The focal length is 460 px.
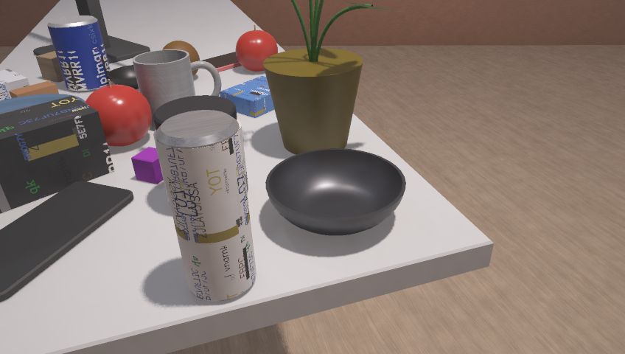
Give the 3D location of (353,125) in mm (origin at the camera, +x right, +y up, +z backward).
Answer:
(55, 68, -612)

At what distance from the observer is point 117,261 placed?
384 mm

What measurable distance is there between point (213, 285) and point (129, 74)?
0.59 metres

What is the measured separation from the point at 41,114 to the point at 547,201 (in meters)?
1.68

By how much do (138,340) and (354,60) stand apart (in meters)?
0.36

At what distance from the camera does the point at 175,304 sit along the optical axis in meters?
0.34

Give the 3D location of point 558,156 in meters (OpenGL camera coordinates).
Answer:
(1.070, 0.088, -1.994)

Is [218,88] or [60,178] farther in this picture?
[218,88]

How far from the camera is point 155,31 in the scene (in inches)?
45.12

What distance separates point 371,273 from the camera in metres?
0.36

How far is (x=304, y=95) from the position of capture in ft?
1.59

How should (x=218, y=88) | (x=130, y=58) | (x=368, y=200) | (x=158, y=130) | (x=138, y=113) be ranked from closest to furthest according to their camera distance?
1. (x=158, y=130)
2. (x=368, y=200)
3. (x=138, y=113)
4. (x=218, y=88)
5. (x=130, y=58)

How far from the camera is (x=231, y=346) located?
3.829 feet

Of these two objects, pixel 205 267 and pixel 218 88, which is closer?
pixel 205 267

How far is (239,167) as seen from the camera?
302 millimetres

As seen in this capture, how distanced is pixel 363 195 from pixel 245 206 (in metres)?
0.17

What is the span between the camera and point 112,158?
1.802 ft
